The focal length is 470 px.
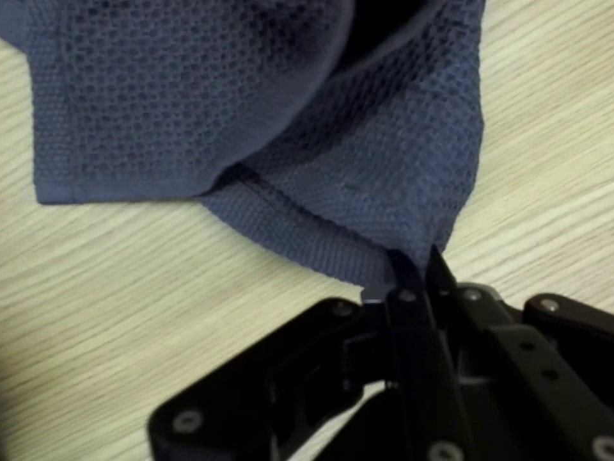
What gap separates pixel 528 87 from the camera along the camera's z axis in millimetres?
212

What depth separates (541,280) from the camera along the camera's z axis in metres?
0.21

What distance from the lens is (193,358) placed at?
21.0 cm

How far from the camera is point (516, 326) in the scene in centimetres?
10.3

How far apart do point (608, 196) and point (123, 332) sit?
9.08 inches

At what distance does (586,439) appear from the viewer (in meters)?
0.07

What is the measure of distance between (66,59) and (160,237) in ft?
0.27

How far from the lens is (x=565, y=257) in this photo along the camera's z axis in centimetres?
21.4

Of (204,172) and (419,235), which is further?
(204,172)

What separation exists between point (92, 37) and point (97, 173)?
0.06m

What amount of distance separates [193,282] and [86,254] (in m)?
0.05

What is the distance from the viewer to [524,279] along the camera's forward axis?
0.21 m

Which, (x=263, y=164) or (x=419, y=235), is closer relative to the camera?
(x=419, y=235)

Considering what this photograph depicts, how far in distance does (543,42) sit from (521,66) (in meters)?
0.02

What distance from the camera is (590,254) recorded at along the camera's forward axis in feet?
0.70

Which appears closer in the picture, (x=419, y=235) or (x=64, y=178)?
(x=419, y=235)

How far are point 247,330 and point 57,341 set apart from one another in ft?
0.27

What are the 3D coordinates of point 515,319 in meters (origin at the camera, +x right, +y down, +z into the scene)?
(0.053, 0.023, 0.117)

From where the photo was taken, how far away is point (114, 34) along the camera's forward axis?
7.62 inches

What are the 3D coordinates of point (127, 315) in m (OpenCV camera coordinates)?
(-0.078, 0.037, 0.209)

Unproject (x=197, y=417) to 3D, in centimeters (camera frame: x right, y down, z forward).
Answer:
(-2.0, 3.4, 8.6)
